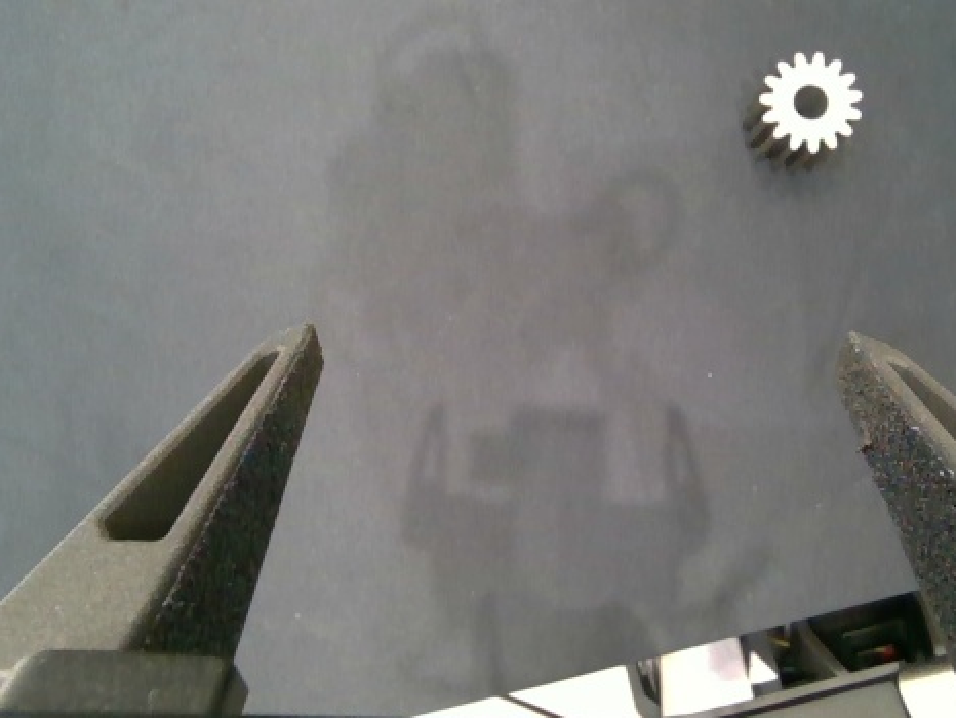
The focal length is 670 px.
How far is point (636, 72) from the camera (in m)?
0.306
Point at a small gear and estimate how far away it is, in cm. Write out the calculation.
Location: (803, 113)
Endpoints: (767, 89), (847, 134)
Size in pixels = √((847 − 767)² + (134 − 89)²) = 92 px
True size ≈ 3.9 cm
Depth = focal length × true size / size in pixels = 670 × 3.9 / 92 = 28.4 cm
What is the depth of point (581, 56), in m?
0.307
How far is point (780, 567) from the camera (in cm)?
29.7
